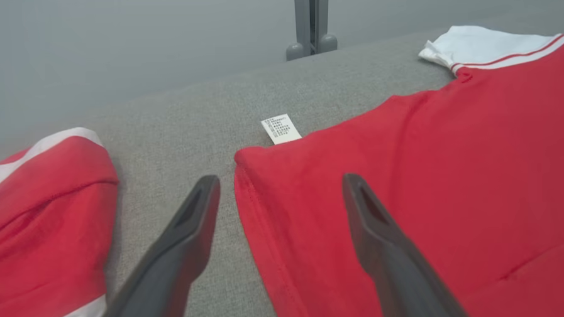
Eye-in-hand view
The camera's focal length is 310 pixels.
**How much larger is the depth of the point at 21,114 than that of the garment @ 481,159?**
The gap is 386 millimeters.

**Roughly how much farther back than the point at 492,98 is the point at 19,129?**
Approximately 362 millimeters.

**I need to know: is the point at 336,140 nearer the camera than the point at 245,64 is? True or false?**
true

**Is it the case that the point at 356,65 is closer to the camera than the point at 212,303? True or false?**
false

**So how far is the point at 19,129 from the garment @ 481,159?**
Looks like 802 millimeters.

